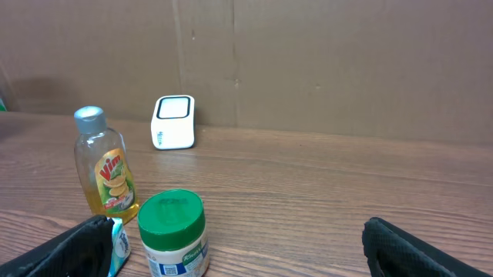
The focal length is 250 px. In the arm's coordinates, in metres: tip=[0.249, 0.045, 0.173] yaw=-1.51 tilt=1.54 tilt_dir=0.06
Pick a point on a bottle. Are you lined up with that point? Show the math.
Bottle: at (105, 174)
Where the gripper would land if lowered straight down: below the image
Error right in the image ≈ -0.175 m
Error up in the image ≈ 0.186 m
Image right, in the arm's axes = (cos(yaw), sin(yaw)) = (cos(-1.51), sin(-1.51)) = (0.061, -0.998)
Image up, in the arm's axes = (-sin(yaw), cos(yaw)) = (0.998, 0.061)
Move = error right × image right + error up × image up = -0.175 × (0.061, -0.998) + 0.186 × (0.998, 0.061) = (0.175, 0.186) m
New position = tip + move = (0.249, 0.045) + (0.175, 0.186) = (0.424, 0.231) m
Length of the move = √(0.175² + 0.186²) = 0.255 m
Lined up (within 0.02 m)? 0.255 ≥ 0.02, so no
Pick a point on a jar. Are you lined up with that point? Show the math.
Jar: at (172, 215)
Where the gripper would land if lowered straight down: below the image
Error right in the image ≈ -0.073 m
Error up in the image ≈ 0.117 m
Image right, in the arm's axes = (cos(yaw), sin(yaw)) = (cos(-1.51), sin(-1.51)) = (0.061, -0.998)
Image up, in the arm's axes = (-sin(yaw), cos(yaw)) = (0.998, 0.061)
Move = error right × image right + error up × image up = -0.073 × (0.061, -0.998) + 0.117 × (0.998, 0.061) = (0.112, 0.080) m
New position = tip + move = (0.249, 0.045) + (0.112, 0.080) = (0.361, 0.125) m
Length of the move = √(0.112² + 0.080²) = 0.138 m
Lined up (within 0.02 m)? 0.138 ≥ 0.02, so no
